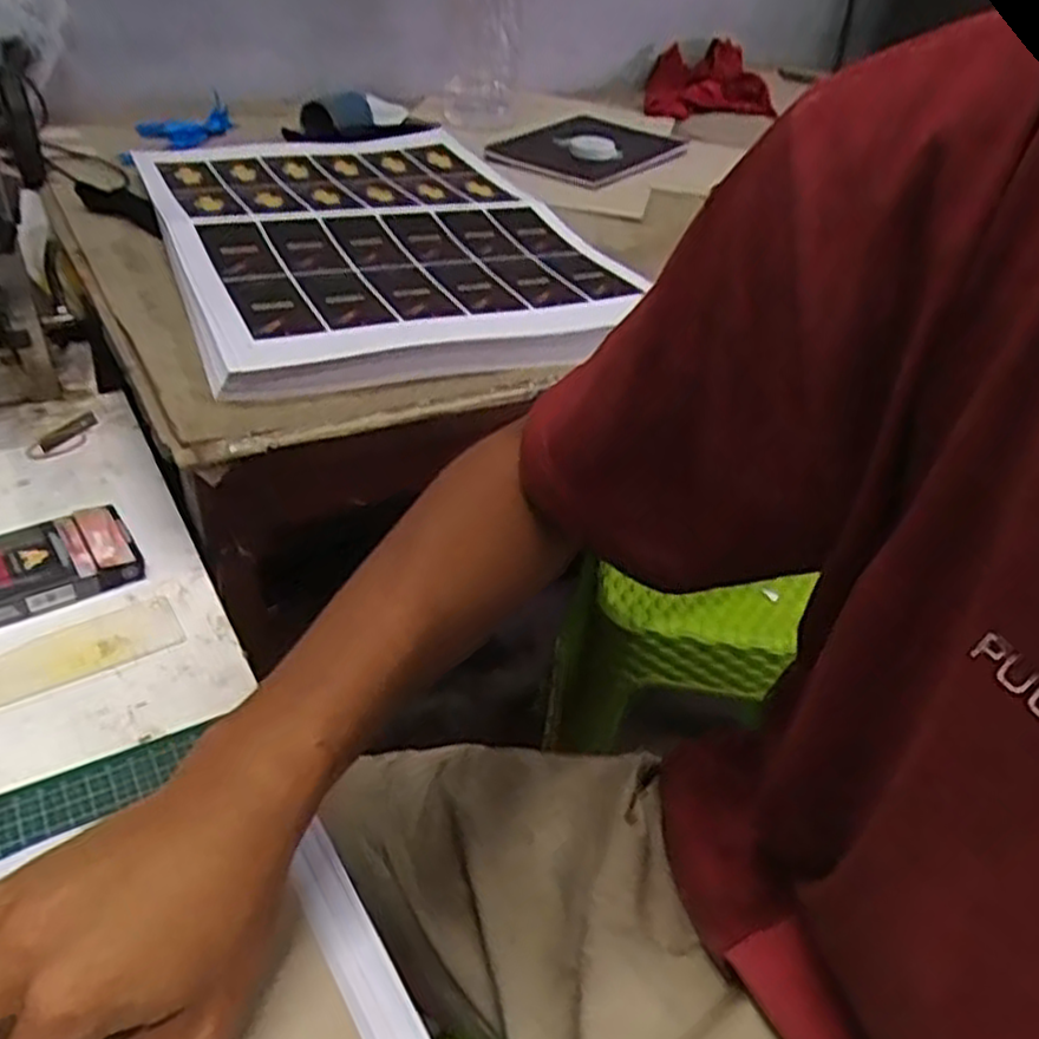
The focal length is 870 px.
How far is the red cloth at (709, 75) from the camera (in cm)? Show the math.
Opposite edges: (643, 94), (770, 90)
Physical size ~ 17.6 cm
Size in pixels = sqrt((770 - 643)**2 + (94 - 90)**2) = 127 px
Distance from the camera = focal length * physical size / size in pixels = 870 * 17.6 / 127 = 120.6 cm
